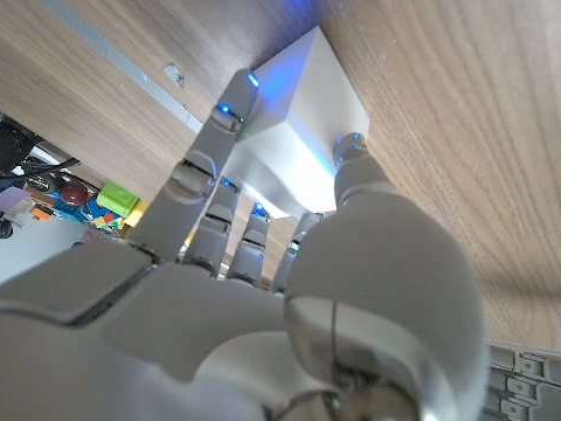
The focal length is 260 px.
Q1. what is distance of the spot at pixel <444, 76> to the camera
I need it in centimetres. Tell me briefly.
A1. Depth: 13.8 centimeters.

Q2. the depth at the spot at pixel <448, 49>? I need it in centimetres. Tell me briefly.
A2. Around 12.8 centimeters.

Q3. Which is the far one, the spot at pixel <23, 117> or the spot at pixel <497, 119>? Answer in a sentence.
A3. The spot at pixel <23, 117>, it's more distant.

